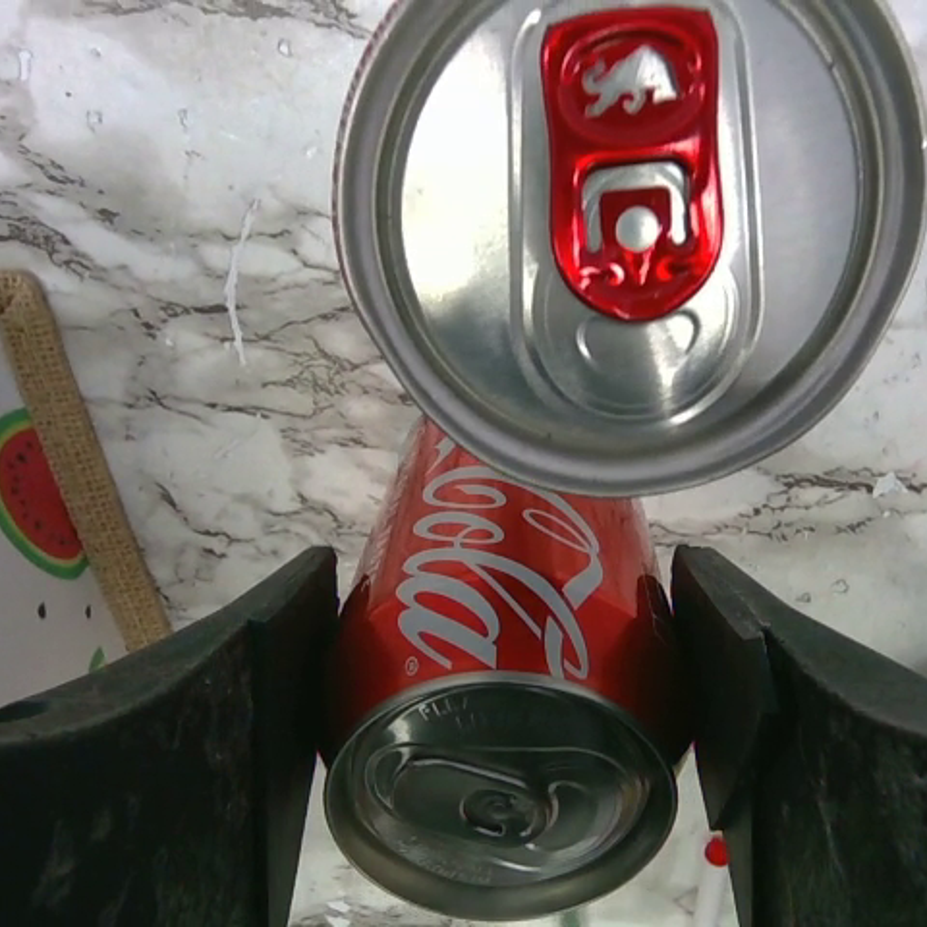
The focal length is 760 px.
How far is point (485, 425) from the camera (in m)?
0.07
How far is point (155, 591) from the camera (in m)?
0.23
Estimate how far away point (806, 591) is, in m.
0.24
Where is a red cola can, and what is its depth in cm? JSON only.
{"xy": [503, 638], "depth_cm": 10.7}
